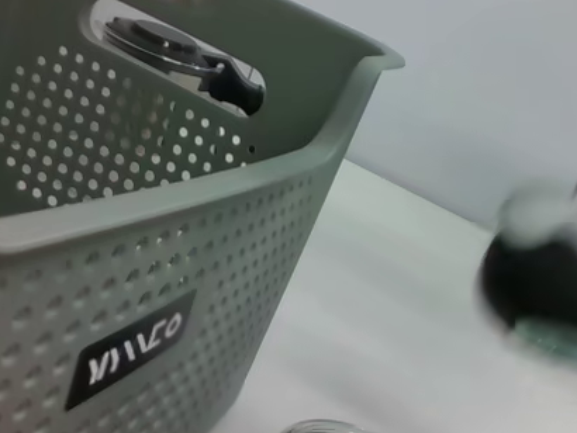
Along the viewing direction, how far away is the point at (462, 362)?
around 583 mm
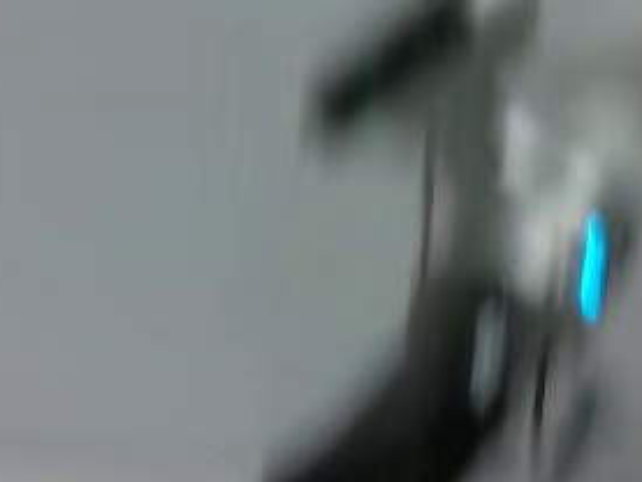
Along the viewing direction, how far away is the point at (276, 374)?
around 882 mm
